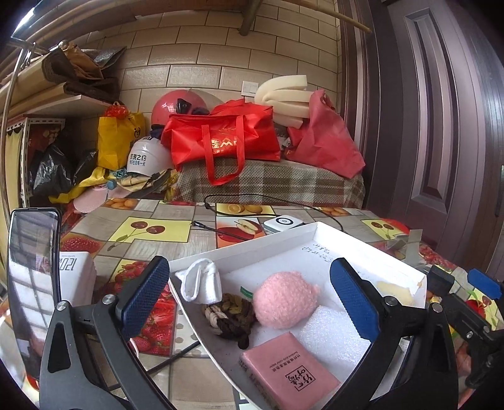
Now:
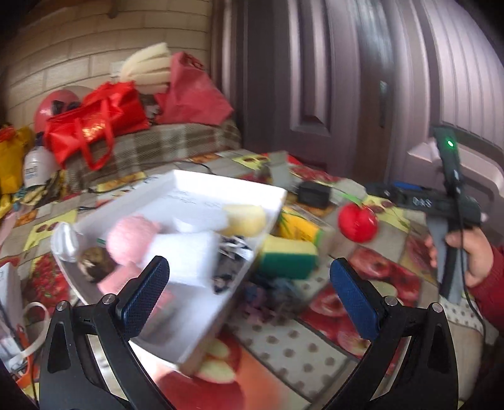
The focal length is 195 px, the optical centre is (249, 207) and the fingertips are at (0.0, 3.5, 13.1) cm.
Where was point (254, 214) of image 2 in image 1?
[402, 298]
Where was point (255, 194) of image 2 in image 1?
[396, 272]
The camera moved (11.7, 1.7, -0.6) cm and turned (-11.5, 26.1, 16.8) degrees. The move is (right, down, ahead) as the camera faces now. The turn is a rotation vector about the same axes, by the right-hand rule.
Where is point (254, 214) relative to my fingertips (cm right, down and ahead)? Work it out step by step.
In image 1: (402, 298)
Lens distortion: too large to triangulate
Estimated depth ≈ 27.0 cm
Right of the camera = (x - centre x) * depth / focal length = (254 - 249) * 27.0 / 195 = 0.7 cm
Down from the camera = (y - centre y) * depth / focal length = (214 - 207) * 27.0 / 195 = 1.0 cm
From the fingertips = (right, down, depth) - fingertips = (0.7, 1.0, 27.0) - (0.0, 3.5, 13.1) = (0.7, -2.5, 13.9) cm
Is that point where the fingertips would close? no
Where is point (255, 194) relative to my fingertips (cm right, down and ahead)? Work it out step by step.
In image 1: (396, 272)
Lens distortion: too large to triangulate
Estimated depth ≈ 35.3 cm
Right of the camera = (x - centre x) * depth / focal length = (255 - 249) * 35.3 / 195 = 1.1 cm
Down from the camera = (y - centre y) * depth / focal length = (194 - 207) * 35.3 / 195 = -2.4 cm
From the fingertips = (right, down, depth) - fingertips = (1.1, -2.4, 35.3) - (0.0, 3.5, 13.1) = (1.1, -5.9, 22.2) cm
Is that point where the fingertips would close? no
